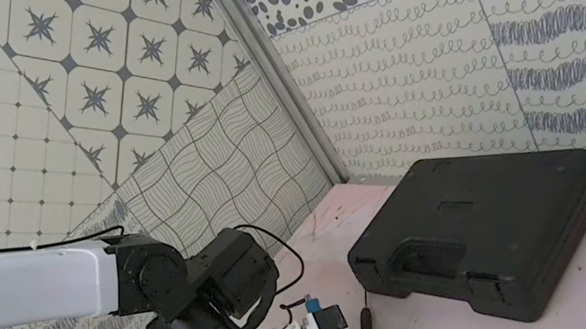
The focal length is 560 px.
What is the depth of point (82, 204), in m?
0.801
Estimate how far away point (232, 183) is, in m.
0.931
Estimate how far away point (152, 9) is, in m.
0.835
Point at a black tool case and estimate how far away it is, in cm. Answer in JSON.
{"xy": [479, 228], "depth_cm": 58.5}
